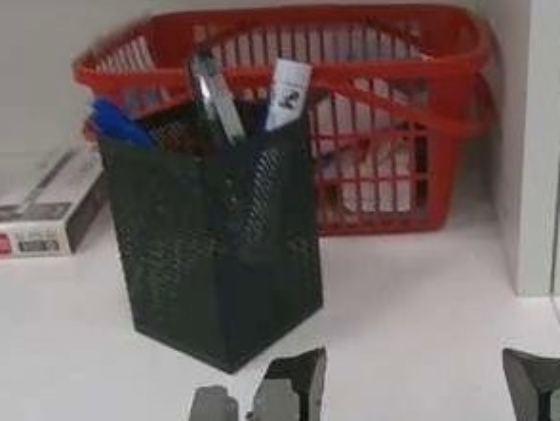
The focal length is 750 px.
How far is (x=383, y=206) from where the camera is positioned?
46.0 cm

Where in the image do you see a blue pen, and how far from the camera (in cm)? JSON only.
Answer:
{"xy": [120, 122], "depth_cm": 35.3}

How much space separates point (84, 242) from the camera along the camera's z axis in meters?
0.500

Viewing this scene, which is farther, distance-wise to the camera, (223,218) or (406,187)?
(406,187)

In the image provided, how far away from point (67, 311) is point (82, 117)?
0.256 meters

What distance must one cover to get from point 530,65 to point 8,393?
0.287 metres

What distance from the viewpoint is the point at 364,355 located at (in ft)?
1.183

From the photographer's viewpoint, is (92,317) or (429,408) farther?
(92,317)

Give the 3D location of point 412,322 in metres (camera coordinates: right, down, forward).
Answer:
(0.069, 0.058, 0.379)

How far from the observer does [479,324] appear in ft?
1.218

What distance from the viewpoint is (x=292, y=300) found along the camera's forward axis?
38.0 centimetres

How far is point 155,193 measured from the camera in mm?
341

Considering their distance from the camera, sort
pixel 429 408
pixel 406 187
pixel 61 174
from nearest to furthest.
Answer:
pixel 429 408, pixel 406 187, pixel 61 174

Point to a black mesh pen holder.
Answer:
(214, 231)

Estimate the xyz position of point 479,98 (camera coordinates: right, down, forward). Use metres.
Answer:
(0.130, -0.074, 0.475)

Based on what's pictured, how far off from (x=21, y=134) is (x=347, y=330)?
0.392 metres

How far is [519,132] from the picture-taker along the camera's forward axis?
373 mm

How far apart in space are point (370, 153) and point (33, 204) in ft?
0.734

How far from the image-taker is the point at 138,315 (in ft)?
1.288
